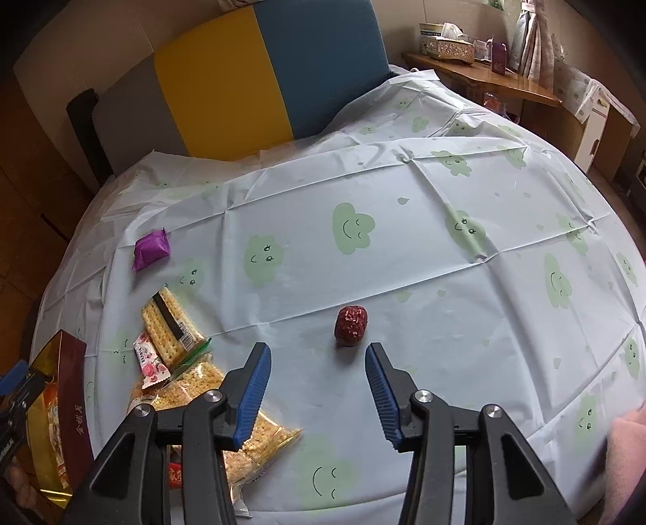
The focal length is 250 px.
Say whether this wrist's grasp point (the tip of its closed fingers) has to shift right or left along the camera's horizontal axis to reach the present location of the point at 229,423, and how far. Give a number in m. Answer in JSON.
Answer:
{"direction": "left", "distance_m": 0.029}

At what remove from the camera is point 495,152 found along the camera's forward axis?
10.83 inches

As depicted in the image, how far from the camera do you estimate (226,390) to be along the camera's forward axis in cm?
8.1

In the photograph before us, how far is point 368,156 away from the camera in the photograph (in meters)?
0.310

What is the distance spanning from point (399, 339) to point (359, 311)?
0.131 ft

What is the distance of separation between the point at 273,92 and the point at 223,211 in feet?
1.943

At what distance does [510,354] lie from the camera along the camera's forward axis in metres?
0.156

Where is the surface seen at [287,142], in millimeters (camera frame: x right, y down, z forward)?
(-101, -465, 733)

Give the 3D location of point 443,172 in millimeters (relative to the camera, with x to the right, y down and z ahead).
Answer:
(164, -142, 270)

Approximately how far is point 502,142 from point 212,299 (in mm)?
499

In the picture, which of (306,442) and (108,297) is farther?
(108,297)

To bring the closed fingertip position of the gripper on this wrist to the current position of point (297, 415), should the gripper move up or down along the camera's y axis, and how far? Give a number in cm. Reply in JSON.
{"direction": "down", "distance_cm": 6.7}

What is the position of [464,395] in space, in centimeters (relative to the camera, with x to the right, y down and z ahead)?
(11.3, 8.7, 15.3)

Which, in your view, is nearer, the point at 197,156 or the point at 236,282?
the point at 236,282

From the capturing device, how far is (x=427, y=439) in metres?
0.055

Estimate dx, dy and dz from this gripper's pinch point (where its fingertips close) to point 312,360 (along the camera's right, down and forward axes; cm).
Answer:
(-0.5, 2.7, 6.5)

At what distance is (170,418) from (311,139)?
828mm

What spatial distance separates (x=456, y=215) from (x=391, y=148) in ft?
0.487

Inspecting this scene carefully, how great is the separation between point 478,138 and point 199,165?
76.7 cm

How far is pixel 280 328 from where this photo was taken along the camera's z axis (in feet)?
0.703

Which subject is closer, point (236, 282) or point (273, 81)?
point (236, 282)

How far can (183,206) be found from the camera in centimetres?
34.3

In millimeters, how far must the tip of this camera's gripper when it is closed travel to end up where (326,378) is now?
68

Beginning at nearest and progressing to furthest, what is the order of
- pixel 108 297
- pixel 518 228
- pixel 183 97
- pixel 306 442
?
pixel 306 442 → pixel 518 228 → pixel 108 297 → pixel 183 97

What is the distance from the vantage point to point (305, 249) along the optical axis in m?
0.252

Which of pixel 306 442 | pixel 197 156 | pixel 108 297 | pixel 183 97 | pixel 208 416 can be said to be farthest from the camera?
pixel 197 156

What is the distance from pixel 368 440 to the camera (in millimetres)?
153
